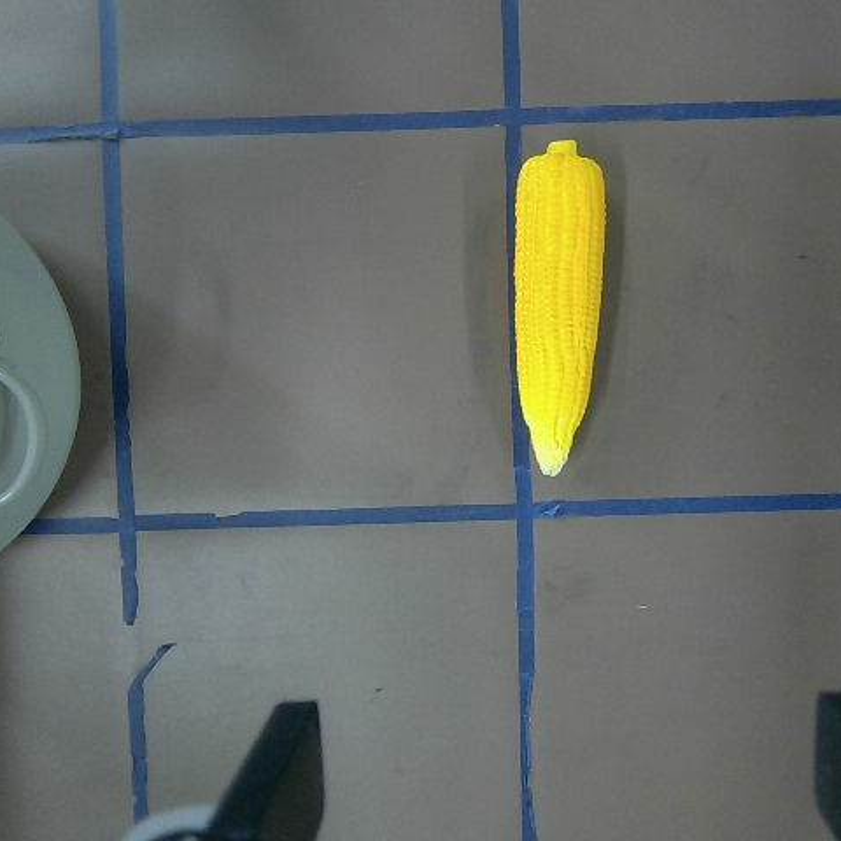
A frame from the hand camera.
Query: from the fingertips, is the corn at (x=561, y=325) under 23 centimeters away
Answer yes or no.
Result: No.
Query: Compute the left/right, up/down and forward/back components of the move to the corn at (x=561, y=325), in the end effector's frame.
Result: 1.7 centimeters right, 8.1 centimeters up, 29.7 centimeters forward.
